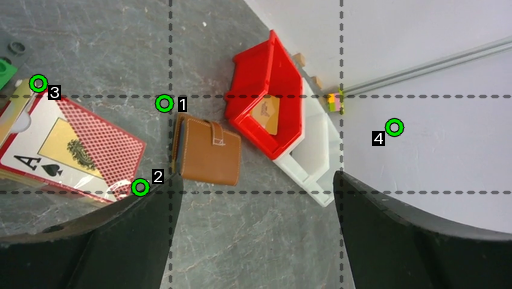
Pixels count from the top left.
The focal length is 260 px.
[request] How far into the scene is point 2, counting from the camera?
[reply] 26 centimetres
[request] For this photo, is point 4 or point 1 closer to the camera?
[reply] Point 1
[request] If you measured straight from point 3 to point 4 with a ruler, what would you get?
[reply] 89 centimetres
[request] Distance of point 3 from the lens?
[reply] 20 centimetres
